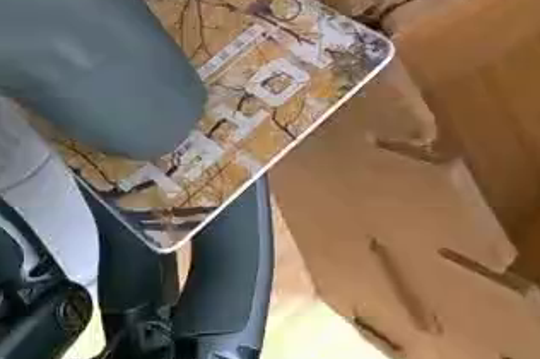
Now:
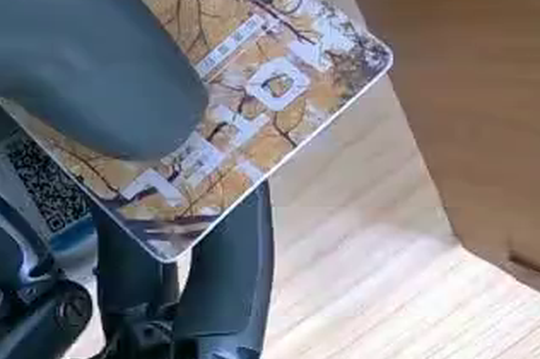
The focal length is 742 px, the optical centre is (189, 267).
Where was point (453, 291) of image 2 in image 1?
[319, 337]
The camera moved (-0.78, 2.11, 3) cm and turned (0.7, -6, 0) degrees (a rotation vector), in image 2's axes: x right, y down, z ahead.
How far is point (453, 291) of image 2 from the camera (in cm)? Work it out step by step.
In image 1: (319, 337)
Lens distortion: small
With the camera's turn undone = (319, 337) rotated by (-0.7, 6, 0) degrees = (401, 348)
Parallax in y = 348 - 291 = 57 px
Pixels from centre = 348 - 267 = 81 px
Depth = (focal length * move down - pixels from centre * move ahead) / parallax = (742 * 2.11 - 81 * 3) / 57 = (1565.62 - 243) / 57 = 1322.62 / 57 = 23.2 cm
